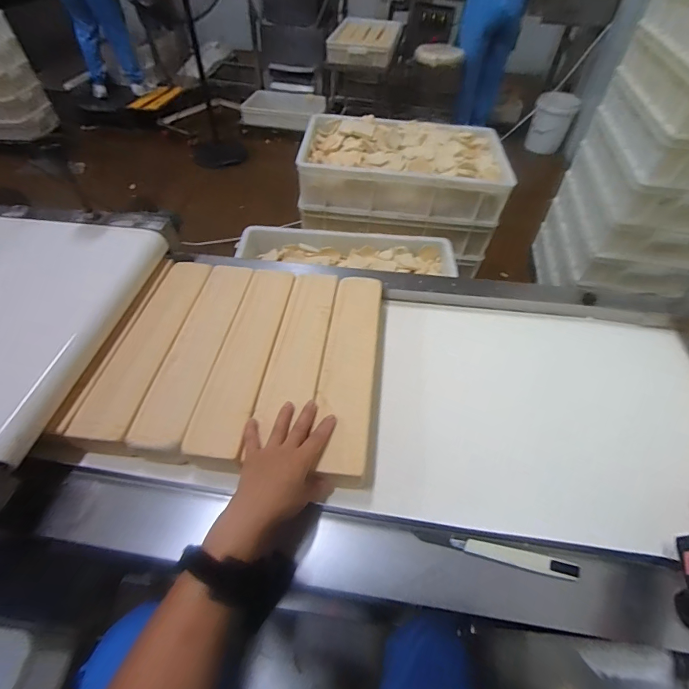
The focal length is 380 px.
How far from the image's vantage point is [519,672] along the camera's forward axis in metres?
0.50

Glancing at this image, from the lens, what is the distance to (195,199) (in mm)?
2429

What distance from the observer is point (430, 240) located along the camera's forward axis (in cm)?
127.6

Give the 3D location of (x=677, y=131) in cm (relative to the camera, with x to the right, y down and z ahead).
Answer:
(94.4, -60.4, 107.4)

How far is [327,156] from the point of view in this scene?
1.23 m

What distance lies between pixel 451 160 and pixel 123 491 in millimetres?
1203

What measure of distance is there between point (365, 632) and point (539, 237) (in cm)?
197.4

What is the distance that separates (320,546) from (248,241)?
0.95m

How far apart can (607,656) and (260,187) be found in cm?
266.8

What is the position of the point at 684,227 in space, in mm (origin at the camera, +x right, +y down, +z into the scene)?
(1150, -397, 1283)

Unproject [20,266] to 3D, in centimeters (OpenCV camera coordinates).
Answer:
(-70.6, -17.0, 82.7)

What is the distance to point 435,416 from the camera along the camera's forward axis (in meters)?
0.66

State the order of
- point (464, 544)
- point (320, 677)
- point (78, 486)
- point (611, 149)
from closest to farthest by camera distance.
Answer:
1. point (464, 544)
2. point (78, 486)
3. point (320, 677)
4. point (611, 149)

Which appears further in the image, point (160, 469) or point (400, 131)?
point (400, 131)

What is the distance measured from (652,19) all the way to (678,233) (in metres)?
0.73

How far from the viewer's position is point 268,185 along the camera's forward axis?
2.55 metres

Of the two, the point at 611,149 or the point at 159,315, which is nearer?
the point at 159,315

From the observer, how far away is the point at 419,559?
1.493 feet

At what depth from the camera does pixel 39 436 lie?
48.9 centimetres

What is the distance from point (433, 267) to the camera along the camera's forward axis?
119.7 centimetres

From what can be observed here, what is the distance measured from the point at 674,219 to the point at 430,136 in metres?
0.85

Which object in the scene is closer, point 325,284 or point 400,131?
point 325,284

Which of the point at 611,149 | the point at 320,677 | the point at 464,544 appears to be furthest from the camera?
the point at 611,149
